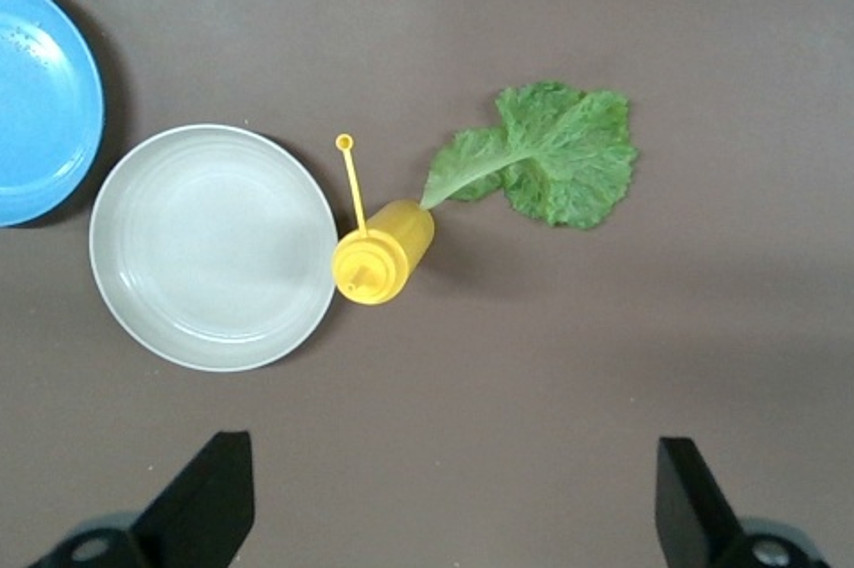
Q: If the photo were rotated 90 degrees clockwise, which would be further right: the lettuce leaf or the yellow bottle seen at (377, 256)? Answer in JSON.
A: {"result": "the lettuce leaf"}
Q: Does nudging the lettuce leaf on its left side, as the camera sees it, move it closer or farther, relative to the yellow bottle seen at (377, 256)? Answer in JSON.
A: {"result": "farther"}
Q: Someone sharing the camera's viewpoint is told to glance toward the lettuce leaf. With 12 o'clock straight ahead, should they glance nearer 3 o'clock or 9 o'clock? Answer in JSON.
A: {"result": "3 o'clock"}
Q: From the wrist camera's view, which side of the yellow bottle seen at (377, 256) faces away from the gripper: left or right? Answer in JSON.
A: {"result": "left"}
